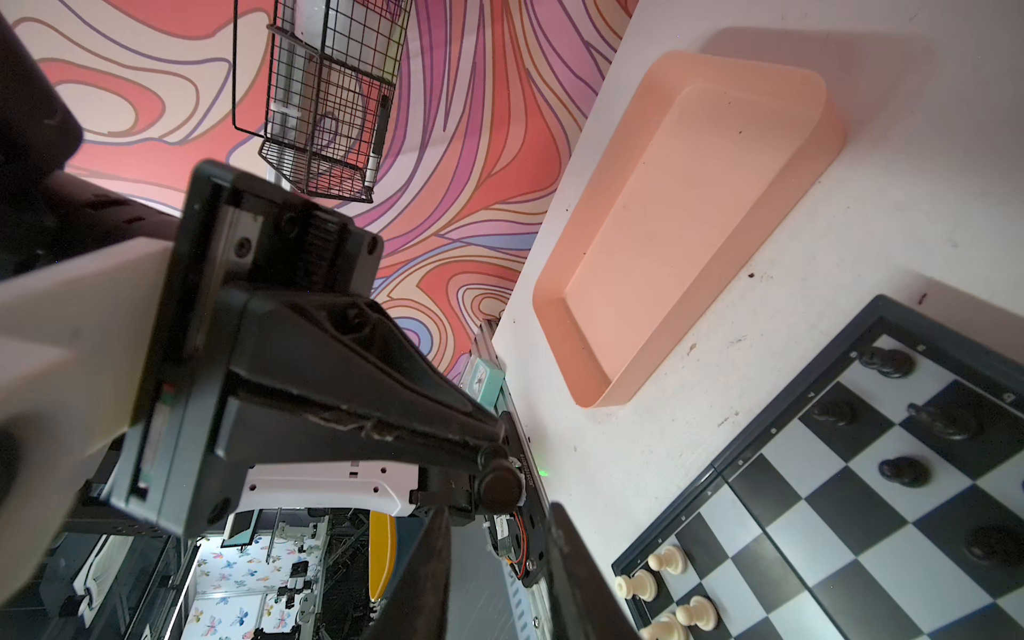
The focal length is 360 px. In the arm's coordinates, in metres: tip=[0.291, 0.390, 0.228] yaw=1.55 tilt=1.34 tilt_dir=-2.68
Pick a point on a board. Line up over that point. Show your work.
Board: at (830, 552)
Where the gripper would land: (855, 540)
Gap right in the picture: about -0.012 m
Gap up in the picture: about -0.003 m
Picture right, in the arm's axes = (cos(yaw), sin(yaw)) = (cos(1.55), sin(1.55)) = (0.021, 1.000)
Picture up, in the arm's axes = (-sin(yaw), cos(yaw)) = (-1.000, 0.021)
Move = gap right * picture right + gap up * picture up = -0.012 * (0.021, 1.000) + (-0.003) * (-1.000, 0.021) = (0.003, -0.012) m
Target = tip + move = (0.291, 0.390) + (0.003, -0.012) = (0.294, 0.378) m
Distance to move = sqrt(0.003^2 + (-0.012)^2) = 0.012 m
Lined up before the move (within 0.02 m)? 0.012 < 0.02, so yes
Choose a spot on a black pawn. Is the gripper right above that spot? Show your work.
Black pawn: at (901, 470)
Where the gripper would land: (855, 540)
Gap right in the picture: about 0.030 m
Gap up in the picture: about 0.024 m
Picture right, in the arm's axes = (cos(yaw), sin(yaw)) = (cos(1.55), sin(1.55)) = (0.021, 1.000)
Picture up, in the arm's axes = (-sin(yaw), cos(yaw)) = (-1.000, 0.021)
Move = gap right * picture right + gap up * picture up = 0.030 * (0.021, 1.000) + 0.024 * (-1.000, 0.021) = (-0.023, 0.031) m
Target = tip + move = (0.291, 0.390) + (-0.023, 0.031) = (0.268, 0.421) m
Distance to move = sqrt((-0.023)^2 + 0.031^2) = 0.039 m
Lined up (within 0.02 m)? 0.039 >= 0.02, so no
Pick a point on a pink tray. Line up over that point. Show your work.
Pink tray: at (727, 138)
Where the gripper would land: (855, 540)
Gap right in the picture: about 0.032 m, after correcting for the viewing angle (in raw pixels, the point is left of the landing spot)
Gap up in the picture: about 0.263 m
Picture right, in the arm's axes = (cos(yaw), sin(yaw)) = (cos(1.55), sin(1.55)) = (0.021, 1.000)
Picture up, in the arm's axes = (-sin(yaw), cos(yaw)) = (-1.000, 0.021)
Move = gap right * picture right + gap up * picture up = 0.032 * (0.021, 1.000) + 0.263 * (-1.000, 0.021) = (-0.262, 0.038) m
Target = tip + move = (0.291, 0.390) + (-0.262, 0.038) = (0.029, 0.428) m
Distance to move = sqrt((-0.262)^2 + 0.038^2) = 0.265 m
Lined up before the move (within 0.02 m)? 0.265 >= 0.02, so no
